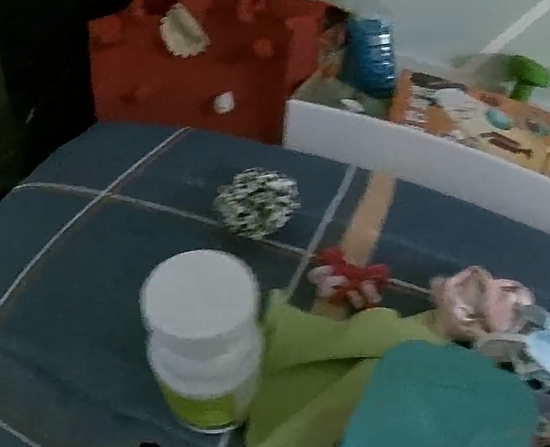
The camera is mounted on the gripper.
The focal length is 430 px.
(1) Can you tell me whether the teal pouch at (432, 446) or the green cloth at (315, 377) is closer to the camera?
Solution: the teal pouch
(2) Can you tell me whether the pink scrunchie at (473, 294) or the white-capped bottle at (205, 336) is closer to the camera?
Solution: the white-capped bottle
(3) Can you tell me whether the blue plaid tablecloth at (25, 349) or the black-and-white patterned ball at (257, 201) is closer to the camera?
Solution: the blue plaid tablecloth
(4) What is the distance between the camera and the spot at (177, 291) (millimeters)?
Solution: 182 mm
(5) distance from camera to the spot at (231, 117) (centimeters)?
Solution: 52.5 cm
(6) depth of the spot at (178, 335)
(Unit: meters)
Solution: 0.166 m
